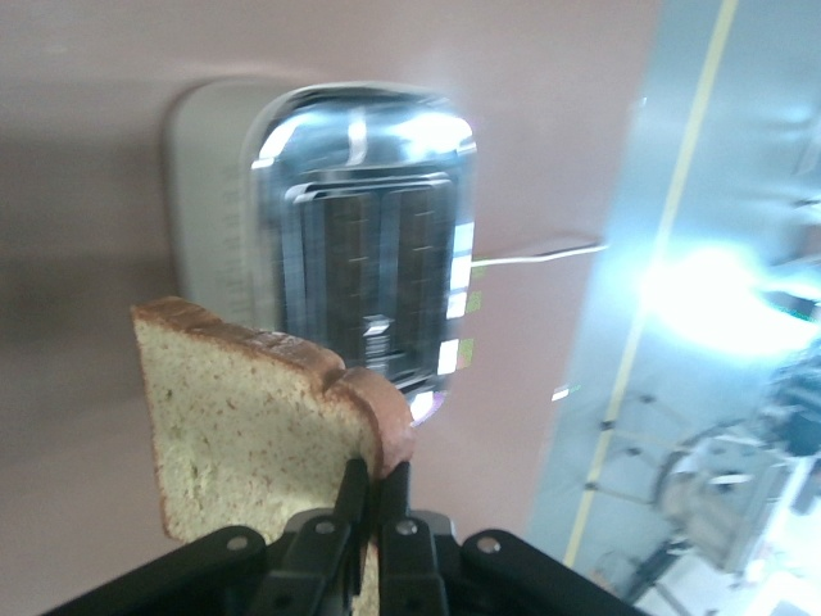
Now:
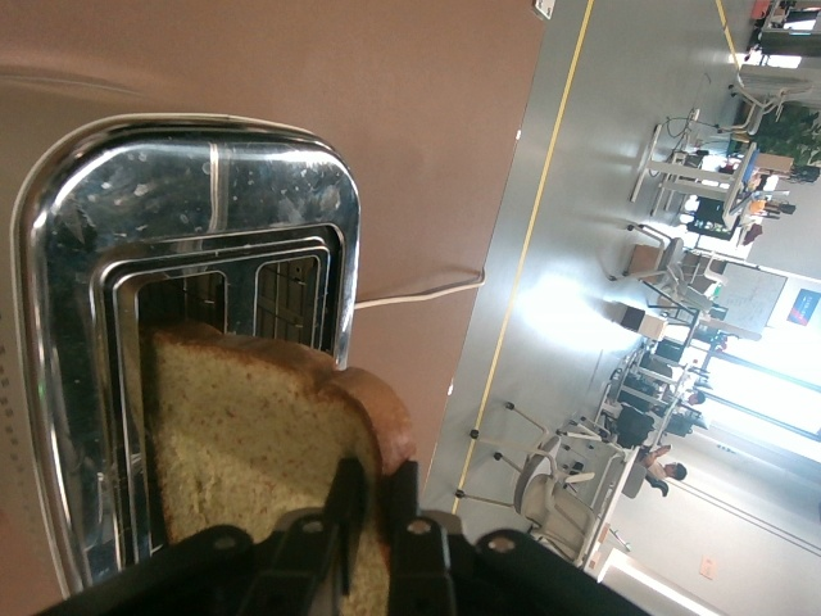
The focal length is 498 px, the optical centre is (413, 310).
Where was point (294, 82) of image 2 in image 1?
[418, 67]
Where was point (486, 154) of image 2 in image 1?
[601, 121]
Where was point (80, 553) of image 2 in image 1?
hidden
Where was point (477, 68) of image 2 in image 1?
[589, 38]
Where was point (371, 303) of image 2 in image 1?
[489, 262]
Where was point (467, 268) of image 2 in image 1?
[585, 234]
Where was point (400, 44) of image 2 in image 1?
[511, 24]
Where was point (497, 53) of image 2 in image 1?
[609, 20]
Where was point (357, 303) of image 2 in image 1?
[475, 260]
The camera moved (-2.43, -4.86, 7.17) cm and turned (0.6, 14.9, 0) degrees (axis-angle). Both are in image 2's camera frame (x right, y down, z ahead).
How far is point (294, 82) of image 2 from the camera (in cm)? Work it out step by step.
Match in image 1: (418, 67)
Lens distortion: small
Without the rotation = (418, 67) rotated by (-0.6, -14.9, 0) degrees = (286, 66)
Disparity in y = 66 - 82 = -16 px
Pixels from centre = 66 - 310 = -244 px
Depth = (focal length * move down - pixels from centre * move ahead) / disparity = (498 * (-4.86) - (-244) * 7.17) / (-16) = (-2420.28 - (-1749.48)) / (-16) = -670.8 / (-16) = 41.9 cm
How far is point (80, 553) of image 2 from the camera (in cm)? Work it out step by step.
Match in image 1: hidden, so can't triangulate
Depth by eye: about 20.0 cm
